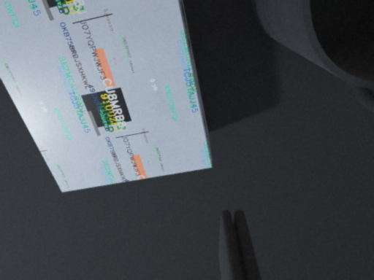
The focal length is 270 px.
which way in the cam pic up or down so the jaws face the box near (105,87)
A. down
B. up
-> B. up
For the next grasp on the box near (105,87), shift left or shift right?
A. left
B. right
-> A. left
What depth would a depth sensor at the camera report for the box near (105,87)?
A. 16.9 centimetres
B. 29.6 centimetres
C. 51.7 centimetres
-> A. 16.9 centimetres
